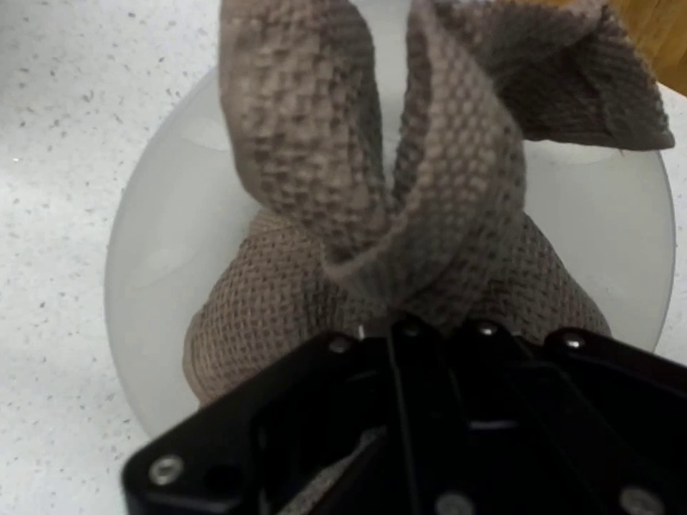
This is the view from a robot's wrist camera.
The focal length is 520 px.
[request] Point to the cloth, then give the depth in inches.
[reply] 298,121, 4 inches
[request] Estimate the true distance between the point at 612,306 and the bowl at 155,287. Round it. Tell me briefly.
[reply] Straight line: 7 inches.
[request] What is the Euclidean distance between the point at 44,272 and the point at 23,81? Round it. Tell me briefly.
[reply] Looks like 3 inches.
